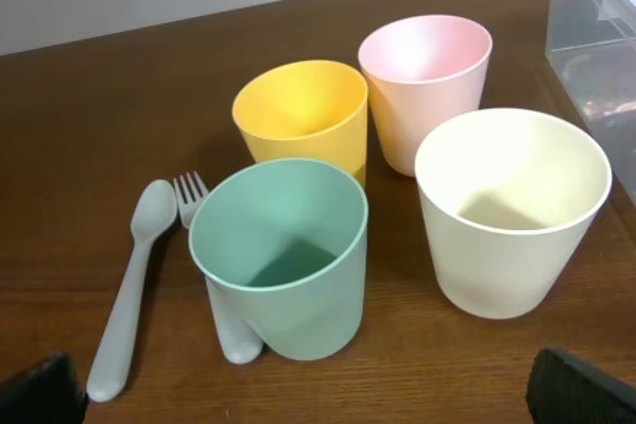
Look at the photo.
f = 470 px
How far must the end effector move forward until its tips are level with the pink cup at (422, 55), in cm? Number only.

25.2

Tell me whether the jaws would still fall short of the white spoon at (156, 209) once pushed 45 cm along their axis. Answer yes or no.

No

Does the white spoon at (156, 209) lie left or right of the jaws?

left

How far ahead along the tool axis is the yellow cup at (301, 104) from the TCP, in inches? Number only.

8.9

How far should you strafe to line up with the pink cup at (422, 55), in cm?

7.4 to the right

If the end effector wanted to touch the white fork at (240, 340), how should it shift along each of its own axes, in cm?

3.7 to the left, 10.2 down, 12.5 forward

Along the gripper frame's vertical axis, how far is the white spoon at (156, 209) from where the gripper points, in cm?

7.4 down

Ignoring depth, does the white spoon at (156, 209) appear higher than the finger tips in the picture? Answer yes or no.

Yes

